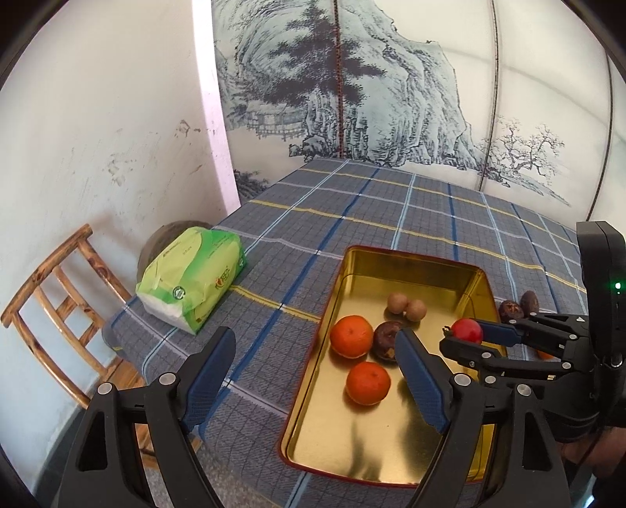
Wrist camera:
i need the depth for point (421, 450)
14.4 centimeters
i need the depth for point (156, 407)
5.4 centimeters
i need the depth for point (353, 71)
55.0 centimeters
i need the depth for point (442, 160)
64.0 centimeters
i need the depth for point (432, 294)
27.5 centimeters
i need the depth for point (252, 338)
24.3 centimeters
